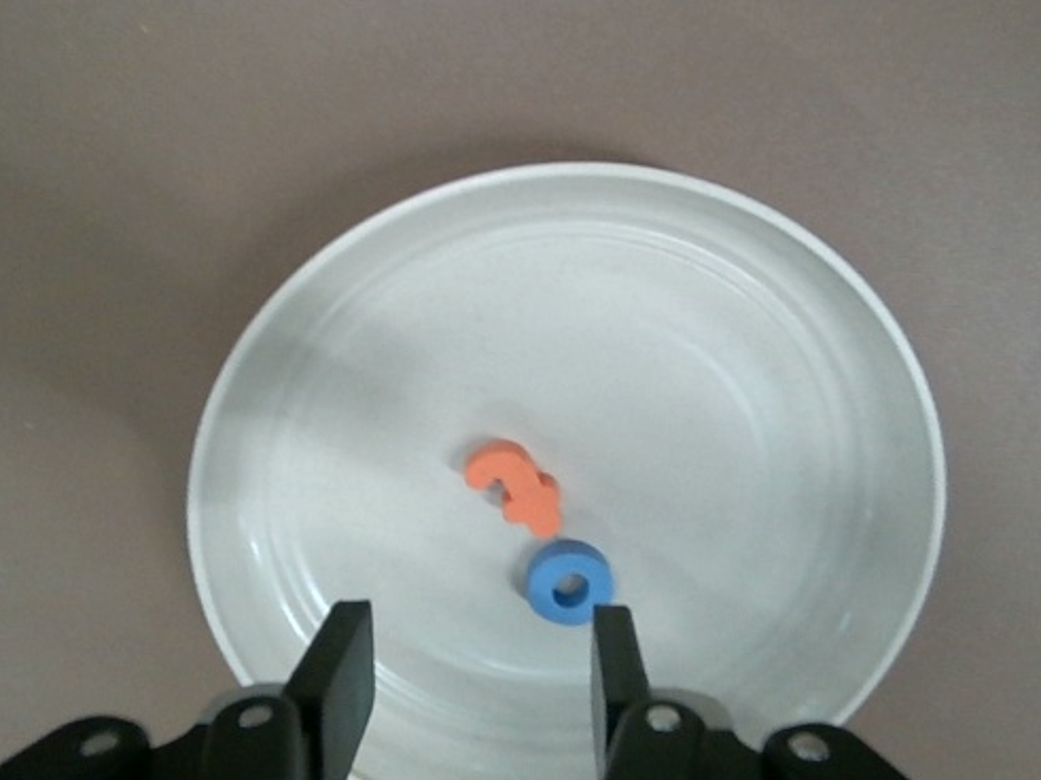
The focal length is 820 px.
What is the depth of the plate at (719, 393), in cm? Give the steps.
True span: about 19.6 cm
Opposite edges: (213, 632), (907, 341)
Span in pixels = sqrt((907 - 213)^2 + (632 - 341)^2) = 753 px
Depth = focal length * true span / span in pixels = 820 * 19.6 / 753 = 21.3 cm
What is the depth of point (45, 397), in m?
0.225
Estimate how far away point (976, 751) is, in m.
0.272
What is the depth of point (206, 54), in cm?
20.1
